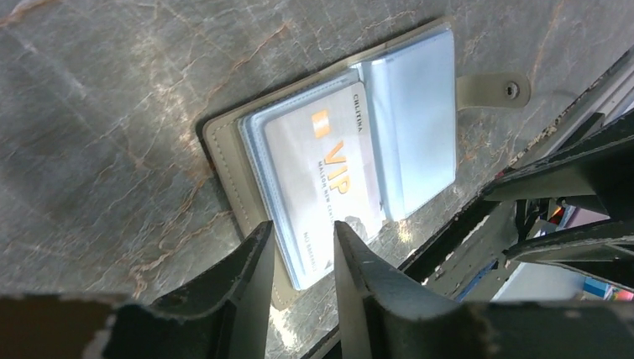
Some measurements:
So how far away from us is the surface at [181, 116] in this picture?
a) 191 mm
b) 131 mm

b

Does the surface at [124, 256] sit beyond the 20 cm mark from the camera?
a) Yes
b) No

b

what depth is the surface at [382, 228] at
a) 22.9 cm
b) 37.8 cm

a

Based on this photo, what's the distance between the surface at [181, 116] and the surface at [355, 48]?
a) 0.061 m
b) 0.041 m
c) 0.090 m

c

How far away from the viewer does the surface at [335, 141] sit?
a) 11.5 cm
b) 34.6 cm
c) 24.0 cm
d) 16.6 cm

d

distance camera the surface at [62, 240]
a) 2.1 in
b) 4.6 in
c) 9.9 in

b

